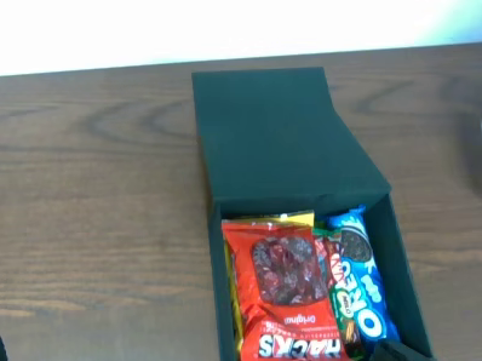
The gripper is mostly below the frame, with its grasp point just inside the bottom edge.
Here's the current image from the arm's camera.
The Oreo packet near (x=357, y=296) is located 38.5 cm from the end effector's fingertips.
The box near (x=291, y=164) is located 40.3 cm from the end effector's fingertips.
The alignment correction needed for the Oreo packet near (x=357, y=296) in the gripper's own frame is 18.8 cm right and 19.2 cm down.
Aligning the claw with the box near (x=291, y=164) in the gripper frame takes 12.5 cm right and 7.5 cm down.
